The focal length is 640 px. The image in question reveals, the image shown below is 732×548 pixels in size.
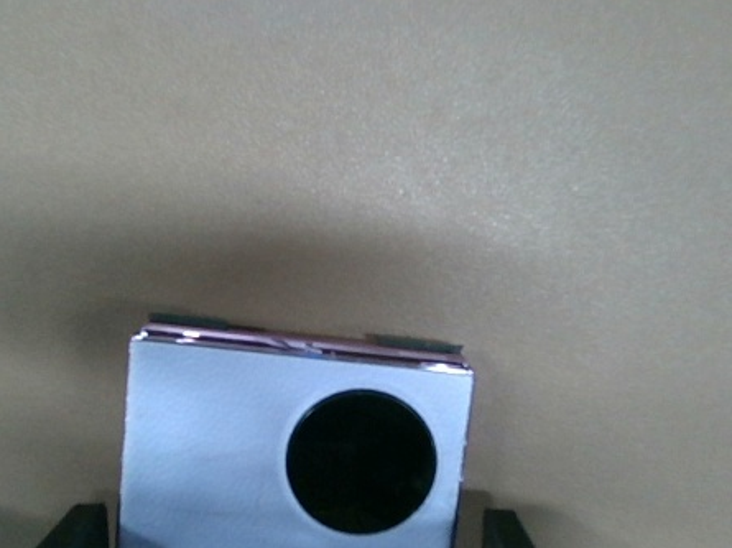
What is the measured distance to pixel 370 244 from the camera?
148mm

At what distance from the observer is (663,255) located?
0.497ft

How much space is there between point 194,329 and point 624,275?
0.329ft

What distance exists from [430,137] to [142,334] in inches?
3.04

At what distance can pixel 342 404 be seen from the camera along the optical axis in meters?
0.132

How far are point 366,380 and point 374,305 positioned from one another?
2.3 cm

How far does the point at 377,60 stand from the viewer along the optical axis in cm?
14.5

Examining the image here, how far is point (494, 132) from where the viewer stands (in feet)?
0.485

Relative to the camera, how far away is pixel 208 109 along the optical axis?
0.145 meters

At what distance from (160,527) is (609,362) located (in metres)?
0.109

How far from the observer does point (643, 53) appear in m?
0.148

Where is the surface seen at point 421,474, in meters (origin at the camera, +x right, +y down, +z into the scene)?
(0.012, 0.042, 0.133)

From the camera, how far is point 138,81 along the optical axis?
14.4 cm

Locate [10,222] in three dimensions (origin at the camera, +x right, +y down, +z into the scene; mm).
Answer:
(-83, -12, 145)

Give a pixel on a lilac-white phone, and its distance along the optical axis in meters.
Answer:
[216, 451], 0.131 meters
